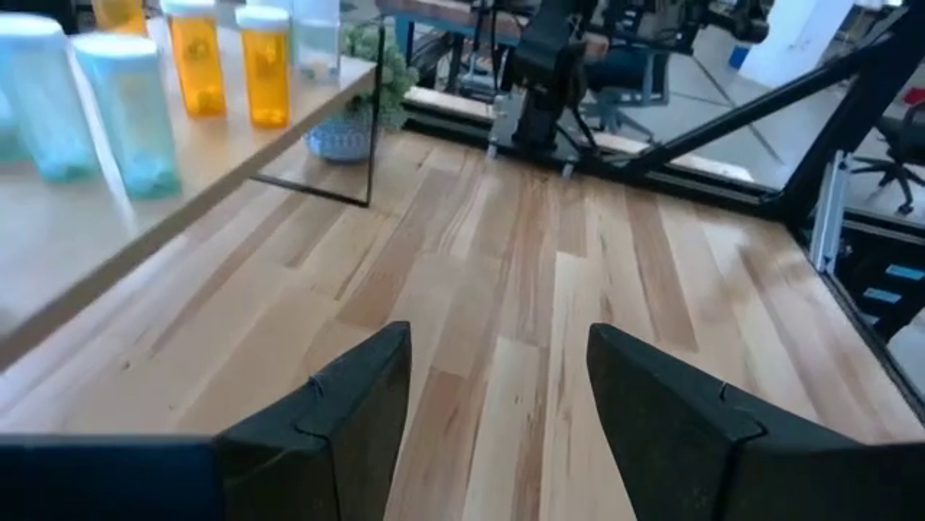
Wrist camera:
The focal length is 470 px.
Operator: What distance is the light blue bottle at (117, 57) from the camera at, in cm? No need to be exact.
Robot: 18 centimetres.
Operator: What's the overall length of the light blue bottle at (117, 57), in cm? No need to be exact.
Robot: 7 centimetres.
